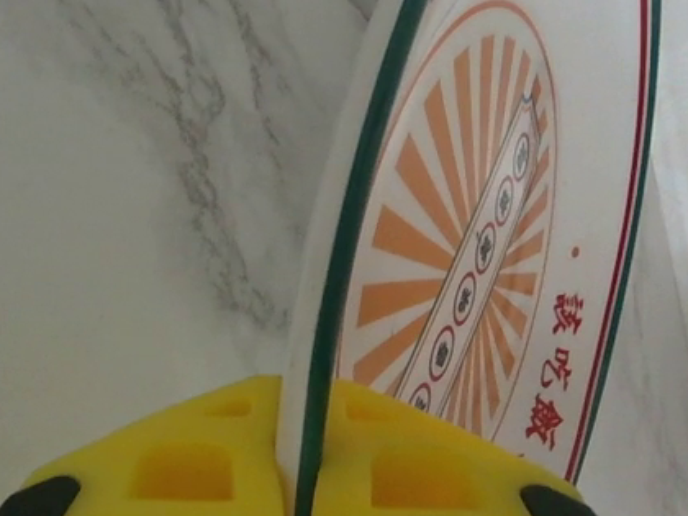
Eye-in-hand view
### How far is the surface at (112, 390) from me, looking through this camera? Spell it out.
Ten centimetres

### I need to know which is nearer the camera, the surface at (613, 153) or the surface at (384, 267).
The surface at (384, 267)

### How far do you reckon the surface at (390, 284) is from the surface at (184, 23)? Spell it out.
Six centimetres

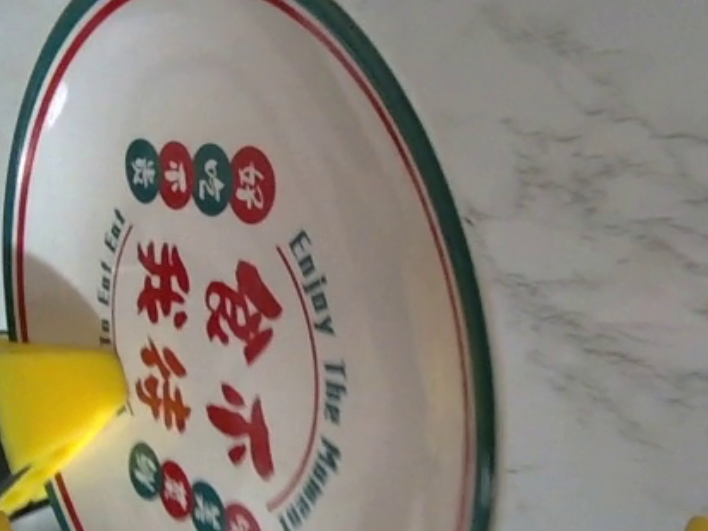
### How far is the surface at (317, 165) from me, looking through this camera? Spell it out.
Thirteen centimetres

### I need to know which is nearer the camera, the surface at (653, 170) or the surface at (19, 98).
The surface at (653, 170)

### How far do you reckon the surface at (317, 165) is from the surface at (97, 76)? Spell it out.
Eight centimetres

